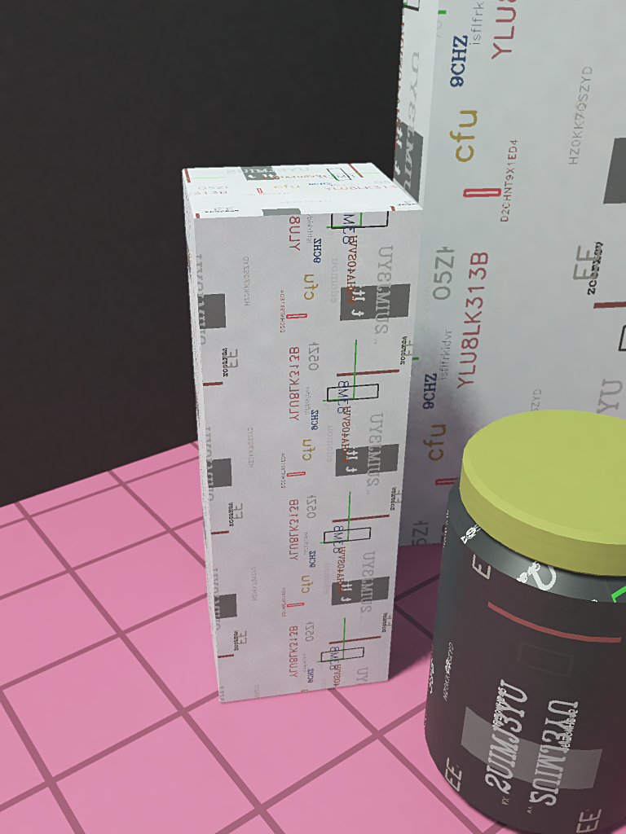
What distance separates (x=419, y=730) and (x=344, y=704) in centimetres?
3.2

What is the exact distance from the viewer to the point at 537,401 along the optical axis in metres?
0.417

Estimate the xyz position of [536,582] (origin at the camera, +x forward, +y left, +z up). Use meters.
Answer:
(0.252, -0.066, -0.049)

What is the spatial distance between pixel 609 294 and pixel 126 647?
271 millimetres

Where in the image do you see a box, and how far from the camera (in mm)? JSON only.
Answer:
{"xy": [301, 415], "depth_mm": 296}

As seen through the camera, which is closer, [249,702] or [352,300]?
[352,300]

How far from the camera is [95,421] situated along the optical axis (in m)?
0.491

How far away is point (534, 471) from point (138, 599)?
219 mm

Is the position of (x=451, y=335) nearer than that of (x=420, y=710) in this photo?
No

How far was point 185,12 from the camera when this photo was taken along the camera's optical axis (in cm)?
42.9

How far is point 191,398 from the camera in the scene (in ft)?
1.726

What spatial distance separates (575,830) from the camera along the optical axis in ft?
0.970

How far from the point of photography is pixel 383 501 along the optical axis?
1.049 feet

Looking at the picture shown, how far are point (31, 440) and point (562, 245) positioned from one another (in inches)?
11.56

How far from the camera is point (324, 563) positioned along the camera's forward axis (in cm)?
32.9

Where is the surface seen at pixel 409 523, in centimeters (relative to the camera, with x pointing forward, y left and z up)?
(44.2, -5.0, -5.5)

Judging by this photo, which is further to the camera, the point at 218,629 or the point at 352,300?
the point at 218,629

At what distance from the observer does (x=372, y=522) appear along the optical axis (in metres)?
0.324
